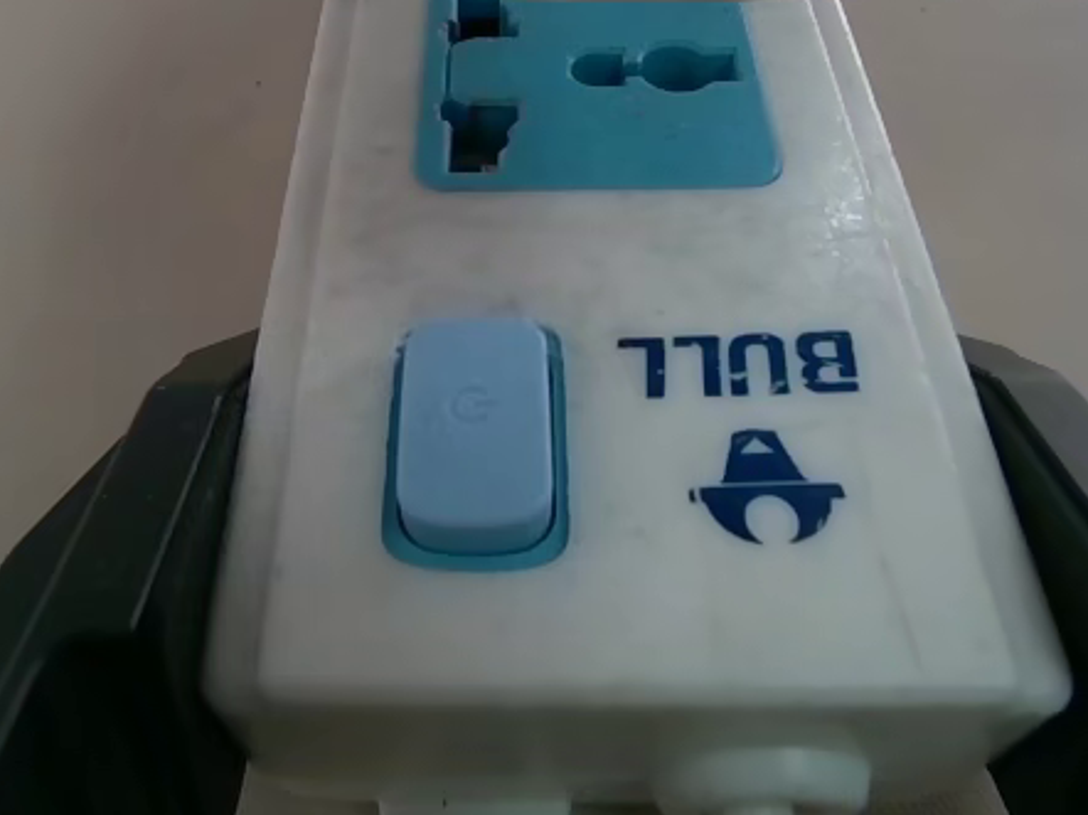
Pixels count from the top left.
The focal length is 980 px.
the blue switch camera depth = 0.066 m.
the blue switch real width = 0.012 m.
object length the blue switch = 0.018 m.
